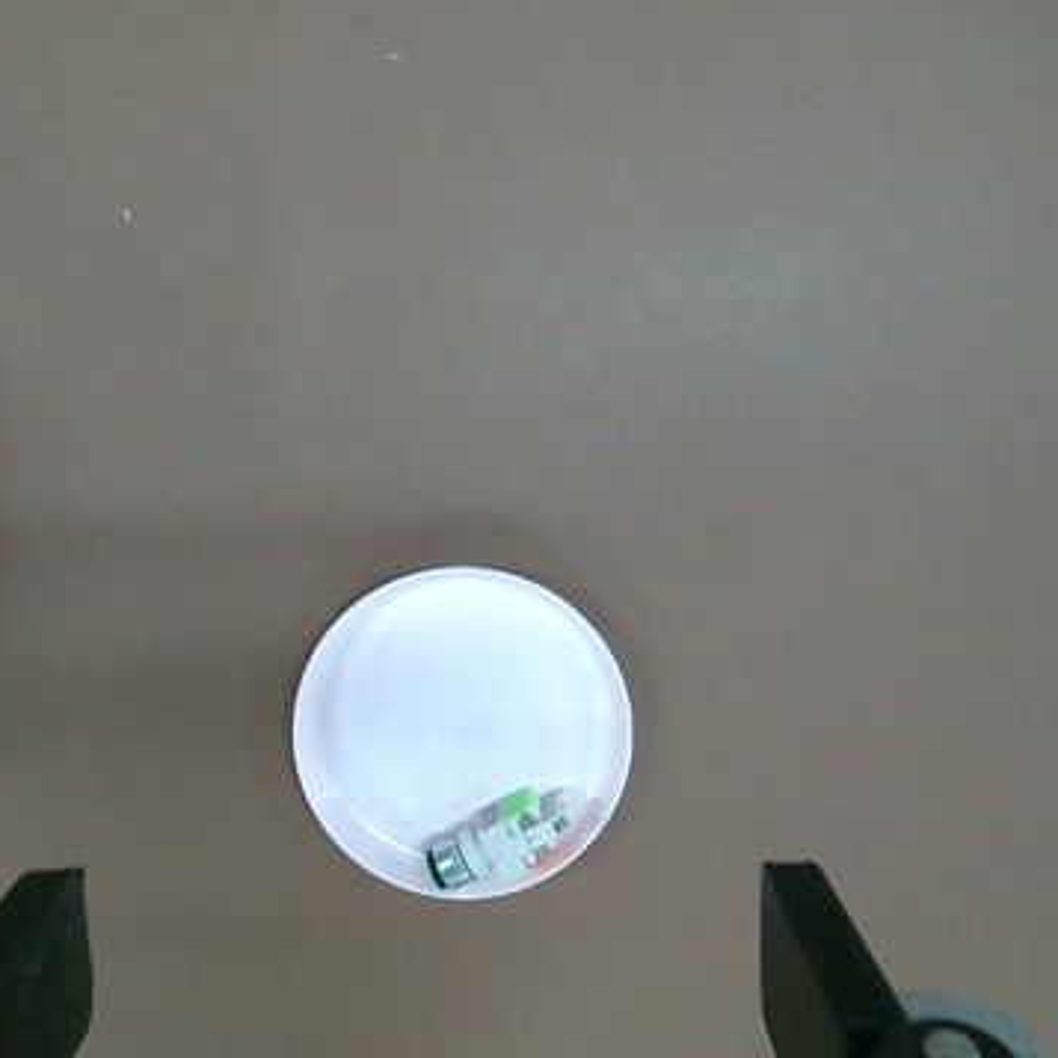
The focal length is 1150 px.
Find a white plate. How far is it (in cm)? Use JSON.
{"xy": [463, 686], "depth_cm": 63.4}
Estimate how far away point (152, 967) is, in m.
0.647
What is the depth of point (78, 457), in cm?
62.8
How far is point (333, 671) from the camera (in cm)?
63.2
